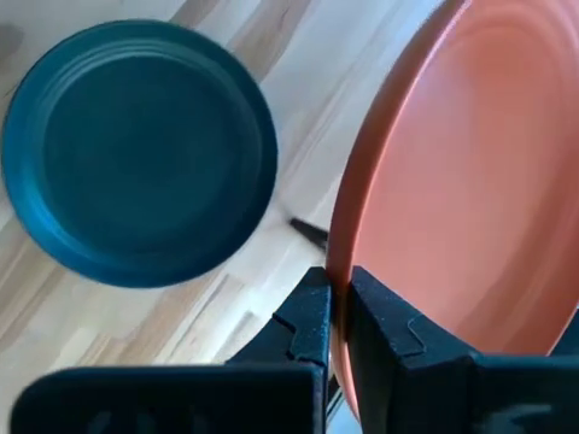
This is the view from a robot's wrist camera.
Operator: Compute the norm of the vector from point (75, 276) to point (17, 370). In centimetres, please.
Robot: 8.4 centimetres
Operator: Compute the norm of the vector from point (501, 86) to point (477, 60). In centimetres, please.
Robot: 2.0 centimetres
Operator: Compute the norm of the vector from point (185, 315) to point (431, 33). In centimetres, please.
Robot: 33.5 centimetres
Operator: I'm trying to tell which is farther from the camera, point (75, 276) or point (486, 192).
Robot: Point (75, 276)
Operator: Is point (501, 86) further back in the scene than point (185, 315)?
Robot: No
